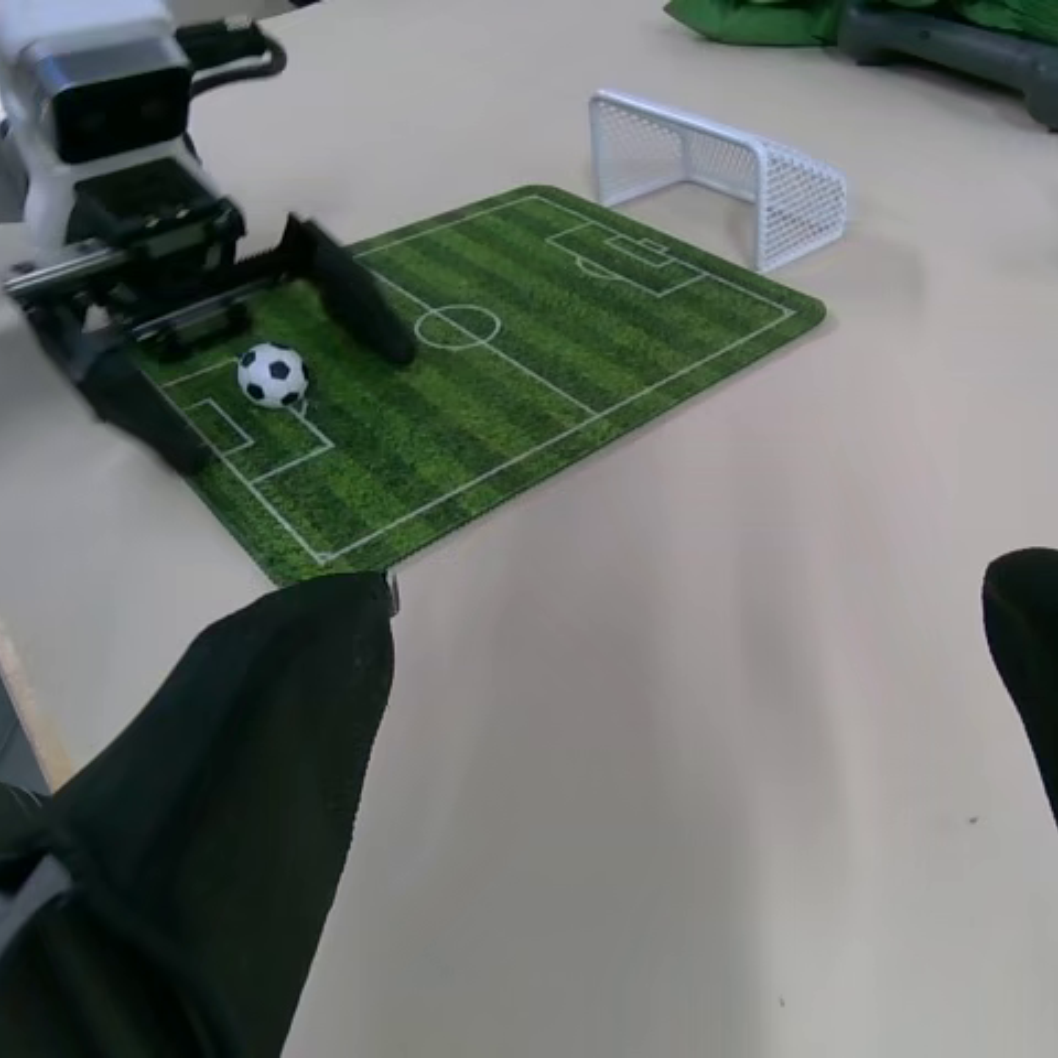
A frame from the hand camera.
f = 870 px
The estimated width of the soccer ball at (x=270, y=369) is 2.2 cm.
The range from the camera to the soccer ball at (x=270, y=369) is 29.6 cm.
